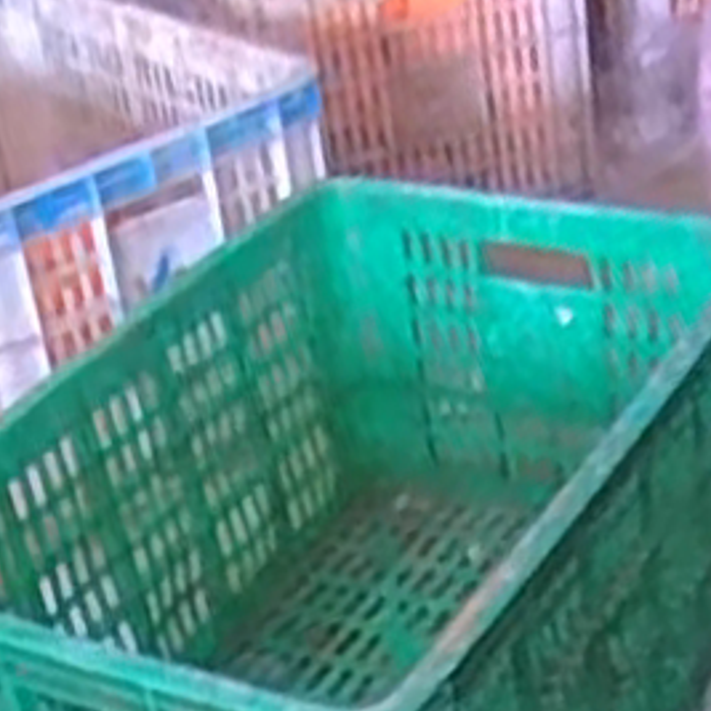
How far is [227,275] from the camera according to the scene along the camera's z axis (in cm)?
115.2

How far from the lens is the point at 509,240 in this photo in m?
1.173

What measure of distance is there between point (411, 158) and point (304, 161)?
285 mm

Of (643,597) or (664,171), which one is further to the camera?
(664,171)

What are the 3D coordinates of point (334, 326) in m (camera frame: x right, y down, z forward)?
(-0.015, -0.021, 1.252)

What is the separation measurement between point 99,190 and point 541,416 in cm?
35.5

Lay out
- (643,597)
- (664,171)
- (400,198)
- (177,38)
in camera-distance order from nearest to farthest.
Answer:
(643,597)
(400,198)
(177,38)
(664,171)

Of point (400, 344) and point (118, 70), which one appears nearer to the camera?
point (400, 344)

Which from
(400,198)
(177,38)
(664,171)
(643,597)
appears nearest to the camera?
(643,597)

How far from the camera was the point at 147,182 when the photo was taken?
1290 mm

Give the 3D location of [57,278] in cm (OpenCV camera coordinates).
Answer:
(-22.2, -5.8, 131.7)

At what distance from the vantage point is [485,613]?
2.640 ft

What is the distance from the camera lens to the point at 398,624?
1.209m

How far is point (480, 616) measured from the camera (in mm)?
801

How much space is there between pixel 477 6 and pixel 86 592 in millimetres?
737

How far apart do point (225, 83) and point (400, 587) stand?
46.6 centimetres

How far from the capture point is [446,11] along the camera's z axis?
1588 millimetres

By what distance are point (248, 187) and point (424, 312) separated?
0.200 metres

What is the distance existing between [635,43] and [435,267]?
0.602 meters

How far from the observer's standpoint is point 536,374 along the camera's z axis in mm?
1220

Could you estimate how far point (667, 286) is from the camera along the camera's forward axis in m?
1.133

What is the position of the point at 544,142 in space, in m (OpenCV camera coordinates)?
(0.181, -0.204, 1.671)
